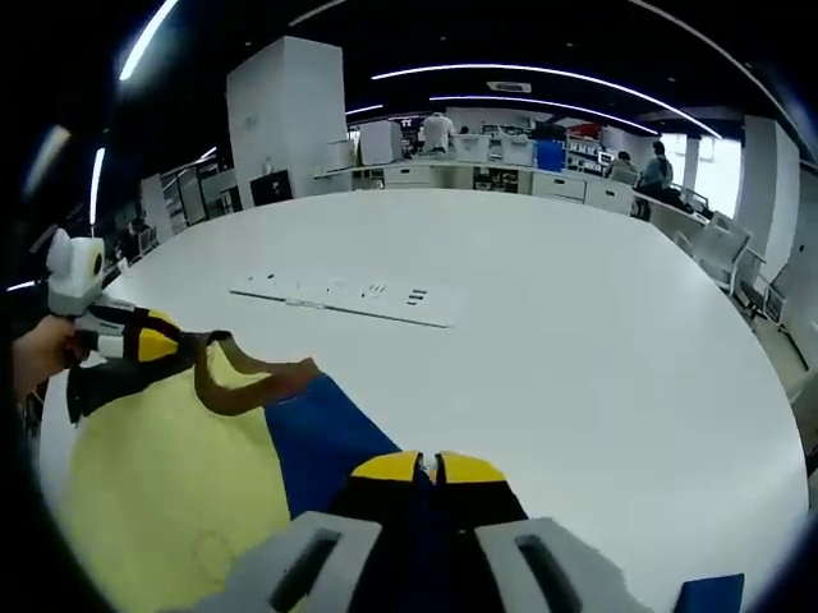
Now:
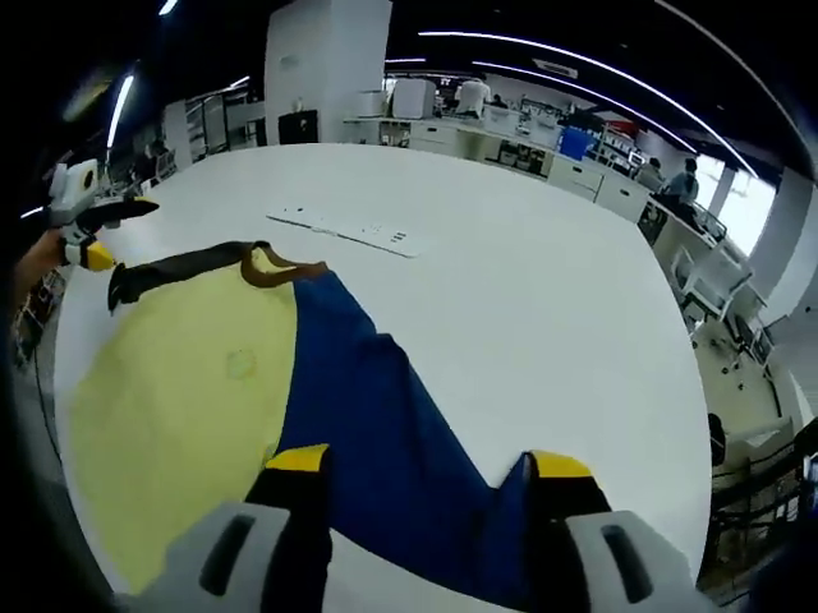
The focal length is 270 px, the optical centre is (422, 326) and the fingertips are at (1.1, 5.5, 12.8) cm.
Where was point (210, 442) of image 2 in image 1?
out of view
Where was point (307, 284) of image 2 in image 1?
[290, 405]
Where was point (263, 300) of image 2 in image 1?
[230, 441]
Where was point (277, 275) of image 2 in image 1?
[246, 390]
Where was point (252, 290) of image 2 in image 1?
[213, 421]
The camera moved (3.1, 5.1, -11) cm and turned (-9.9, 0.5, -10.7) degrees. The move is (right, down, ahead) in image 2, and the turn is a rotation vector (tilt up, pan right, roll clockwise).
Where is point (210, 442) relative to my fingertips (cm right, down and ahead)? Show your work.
Same point in image 1: out of view, so can't triangulate
Estimated depth ≈ 14.3 cm
Right of the camera ≈ -16.1 cm
Down from the camera ≈ 8.8 cm
Offset = (right, down, depth) - fingertips = (-16.1, 8.8, 14.3) - (1.1, 5.5, 12.8) = (-17.2, 3.3, 1.5) cm
Would closing now pinch that exact spot? no
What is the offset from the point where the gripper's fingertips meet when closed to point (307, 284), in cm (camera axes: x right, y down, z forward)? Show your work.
Same point in image 1: (290, 405)
Lens distortion: too large to triangulate
Estimated depth ≈ 25.7 cm
Right of the camera ≈ -11.8 cm
Down from the camera ≈ -4.3 cm
Offset = (right, down, depth) - fingertips = (-11.8, -4.3, 25.7) - (1.1, 5.5, 12.8) = (-12.9, -9.8, 12.9) cm
Would closing now pinch that exact spot? no
